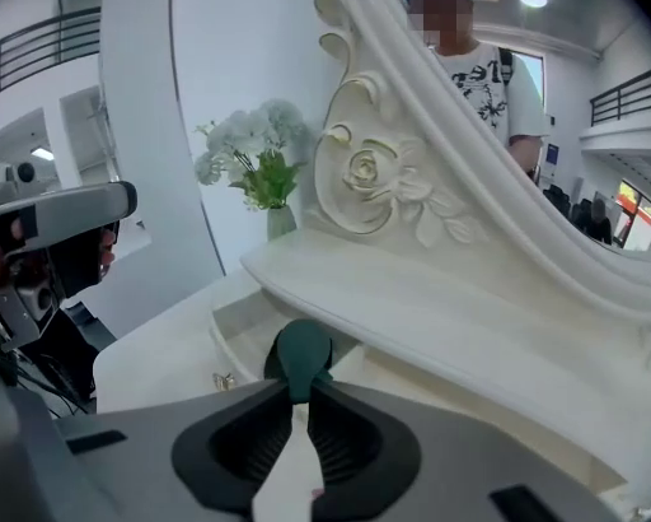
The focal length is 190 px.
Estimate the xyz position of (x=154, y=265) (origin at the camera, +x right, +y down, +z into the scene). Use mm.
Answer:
(-661, 2, 578)

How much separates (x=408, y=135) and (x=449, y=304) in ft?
0.55

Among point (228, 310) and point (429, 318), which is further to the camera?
point (228, 310)

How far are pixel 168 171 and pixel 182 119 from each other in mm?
194

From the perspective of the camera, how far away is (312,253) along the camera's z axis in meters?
0.25

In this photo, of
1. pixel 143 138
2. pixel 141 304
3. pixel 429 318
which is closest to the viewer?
pixel 429 318

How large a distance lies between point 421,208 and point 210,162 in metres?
0.25

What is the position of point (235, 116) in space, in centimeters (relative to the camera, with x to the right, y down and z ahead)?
(-9.7, -17.1, 18.3)

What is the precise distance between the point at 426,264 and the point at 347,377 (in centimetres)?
15.6

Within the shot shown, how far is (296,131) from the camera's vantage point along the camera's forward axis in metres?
0.23

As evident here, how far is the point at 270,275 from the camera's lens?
20.6 centimetres

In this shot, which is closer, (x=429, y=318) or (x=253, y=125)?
(x=429, y=318)

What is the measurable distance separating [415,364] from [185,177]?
839 mm

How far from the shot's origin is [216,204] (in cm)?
60.5

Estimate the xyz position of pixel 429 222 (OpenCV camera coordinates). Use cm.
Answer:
(11.2, -4.3, 20.0)

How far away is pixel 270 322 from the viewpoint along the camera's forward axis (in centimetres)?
24.9

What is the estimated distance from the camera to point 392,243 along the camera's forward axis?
0.24 m

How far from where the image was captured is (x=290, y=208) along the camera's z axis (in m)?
0.31

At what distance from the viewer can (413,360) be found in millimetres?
127

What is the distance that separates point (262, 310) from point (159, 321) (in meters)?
0.20

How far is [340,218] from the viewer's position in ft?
0.87

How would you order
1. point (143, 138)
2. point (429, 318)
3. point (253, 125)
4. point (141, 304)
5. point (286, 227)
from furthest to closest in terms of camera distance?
point (141, 304) > point (143, 138) > point (286, 227) > point (253, 125) > point (429, 318)
